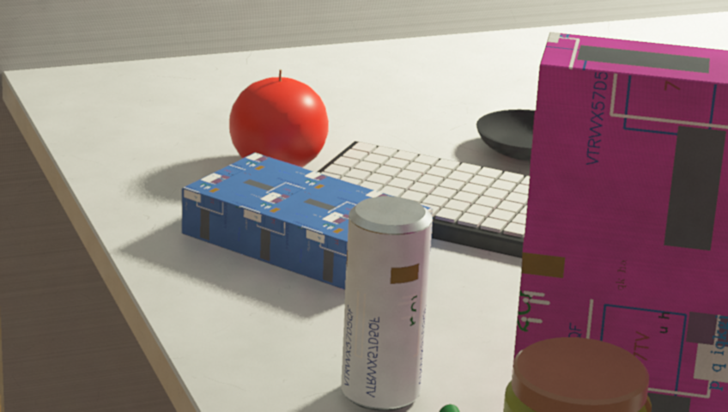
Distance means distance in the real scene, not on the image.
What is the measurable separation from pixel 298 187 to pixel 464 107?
33.0 centimetres

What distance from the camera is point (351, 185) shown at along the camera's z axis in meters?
1.46

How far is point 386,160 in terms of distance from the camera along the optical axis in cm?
157.6

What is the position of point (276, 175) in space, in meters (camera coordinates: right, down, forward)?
(-0.069, -0.024, 1.474)

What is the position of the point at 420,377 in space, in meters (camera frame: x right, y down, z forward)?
(0.037, 0.113, 1.231)

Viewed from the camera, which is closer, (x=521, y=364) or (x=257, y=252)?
(x=521, y=364)

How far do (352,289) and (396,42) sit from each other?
0.74 metres

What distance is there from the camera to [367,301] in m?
1.19

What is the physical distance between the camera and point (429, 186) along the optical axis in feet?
5.00

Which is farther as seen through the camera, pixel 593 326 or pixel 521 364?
pixel 593 326

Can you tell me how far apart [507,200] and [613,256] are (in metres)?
0.43

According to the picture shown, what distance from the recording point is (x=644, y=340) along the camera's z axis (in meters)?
1.10

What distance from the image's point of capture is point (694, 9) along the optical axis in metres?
2.03

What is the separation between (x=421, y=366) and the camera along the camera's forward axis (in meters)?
1.23

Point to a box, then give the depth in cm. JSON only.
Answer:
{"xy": [276, 215], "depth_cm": 140.4}

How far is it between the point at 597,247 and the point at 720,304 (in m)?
0.08

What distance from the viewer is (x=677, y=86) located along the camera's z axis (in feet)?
3.38

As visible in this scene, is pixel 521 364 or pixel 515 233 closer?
pixel 521 364
